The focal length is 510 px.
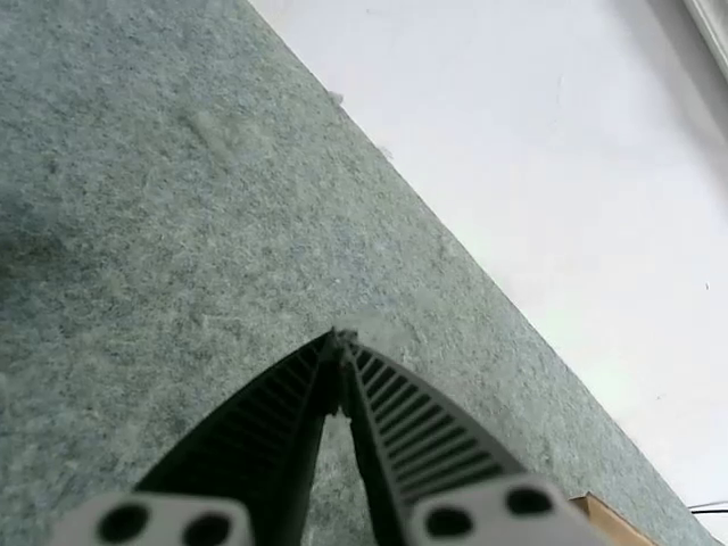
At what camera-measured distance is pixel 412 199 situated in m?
0.45

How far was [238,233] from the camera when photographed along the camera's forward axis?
266mm

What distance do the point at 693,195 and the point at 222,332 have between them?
0.39 meters

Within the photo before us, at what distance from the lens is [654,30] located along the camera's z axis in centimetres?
35.5

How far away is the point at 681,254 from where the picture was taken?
451 mm

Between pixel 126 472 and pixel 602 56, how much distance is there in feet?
1.28

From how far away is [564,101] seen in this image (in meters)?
0.40

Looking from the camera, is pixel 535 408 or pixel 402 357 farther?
pixel 535 408

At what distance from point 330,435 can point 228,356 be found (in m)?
0.06

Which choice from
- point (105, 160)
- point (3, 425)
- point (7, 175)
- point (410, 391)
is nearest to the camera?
point (410, 391)

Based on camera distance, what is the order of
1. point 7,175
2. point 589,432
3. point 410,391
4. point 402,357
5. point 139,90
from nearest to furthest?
point 410,391, point 7,175, point 139,90, point 402,357, point 589,432

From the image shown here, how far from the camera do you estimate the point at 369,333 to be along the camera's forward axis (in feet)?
1.02

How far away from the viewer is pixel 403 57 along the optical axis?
400 mm

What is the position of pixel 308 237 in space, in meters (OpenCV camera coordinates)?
(-0.034, -0.022, 0.312)

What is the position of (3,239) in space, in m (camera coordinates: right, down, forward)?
(-0.125, -0.012, 0.179)

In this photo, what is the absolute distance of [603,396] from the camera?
0.56 metres

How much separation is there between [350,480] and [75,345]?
13.6cm

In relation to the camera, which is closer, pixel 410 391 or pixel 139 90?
pixel 410 391

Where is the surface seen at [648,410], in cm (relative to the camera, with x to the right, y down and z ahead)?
(31.2, 15.0, 56.4)

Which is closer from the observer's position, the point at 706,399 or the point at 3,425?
the point at 3,425

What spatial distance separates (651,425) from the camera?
0.58 m

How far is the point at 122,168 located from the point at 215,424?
17.3cm

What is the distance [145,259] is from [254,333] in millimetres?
59
